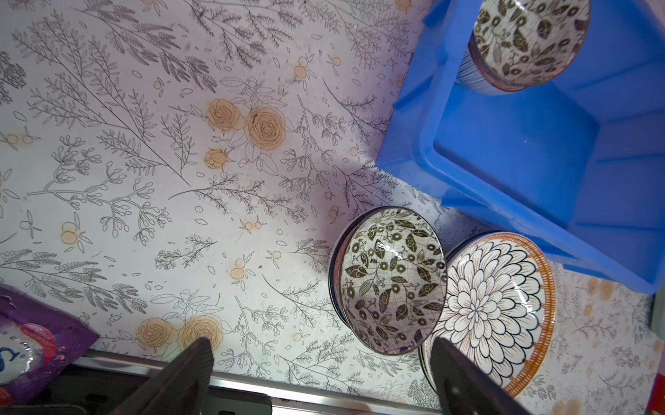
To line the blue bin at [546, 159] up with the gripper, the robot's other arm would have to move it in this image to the left.
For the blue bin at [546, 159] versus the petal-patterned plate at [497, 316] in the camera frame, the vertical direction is up.
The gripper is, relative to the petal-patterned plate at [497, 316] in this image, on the left.
